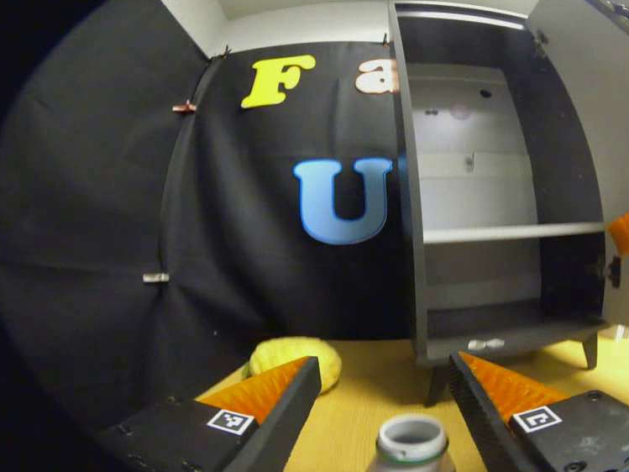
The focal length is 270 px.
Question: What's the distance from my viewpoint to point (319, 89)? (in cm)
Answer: 91 cm

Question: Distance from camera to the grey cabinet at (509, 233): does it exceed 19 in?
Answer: no

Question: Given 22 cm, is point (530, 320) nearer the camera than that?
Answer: no

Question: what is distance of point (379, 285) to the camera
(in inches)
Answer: 32 in

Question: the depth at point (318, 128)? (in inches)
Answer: 35 in

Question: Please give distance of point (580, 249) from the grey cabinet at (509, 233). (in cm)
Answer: 24 cm

